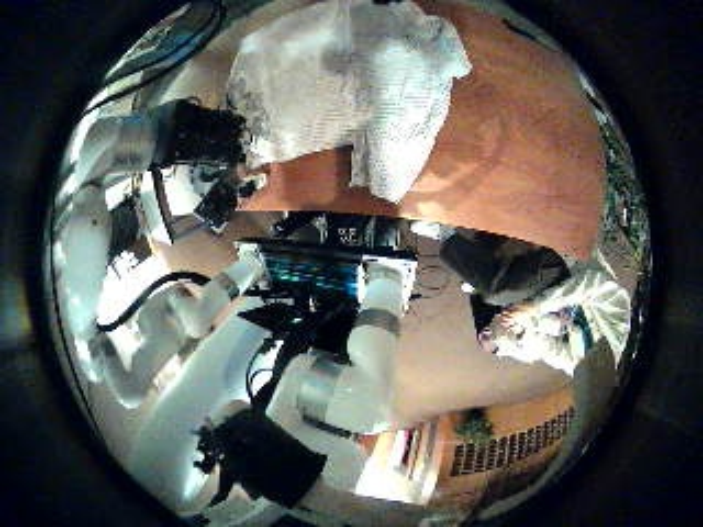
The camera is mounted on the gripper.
(1) checking depth order, the spot at (x=466, y=264) or the spot at (x=370, y=374) nearer the camera?
(a) the spot at (x=370, y=374)
(b) the spot at (x=466, y=264)
Solution: (a) the spot at (x=370, y=374)
(2) For this image, determine the depth of the spot at (x=302, y=260).
(a) 97.2 centimeters
(b) 47.6 centimeters
Solution: (b) 47.6 centimeters
(3) Can you tell how far the spot at (x=306, y=247) is from the camera?
(a) 45.7 centimeters
(b) 94.4 centimeters
(c) 22.1 centimeters
Solution: (a) 45.7 centimeters
(4) For the spot at (x=332, y=225) and the spot at (x=346, y=400), whose distance to the camera is larger?
(a) the spot at (x=332, y=225)
(b) the spot at (x=346, y=400)
Solution: (a) the spot at (x=332, y=225)
(5) Let me know the depth of the spot at (x=348, y=293).
(a) 22.0 centimeters
(b) 48.3 centimeters
(c) 4.5 centimeters
(d) 10.0 centimeters
Solution: (b) 48.3 centimeters
(6) Estimate how far the spot at (x=466, y=264) lies from the spot at (x=348, y=293) in the physical scene.
(a) 50.1 centimeters
(b) 32.4 centimeters
Solution: (a) 50.1 centimeters
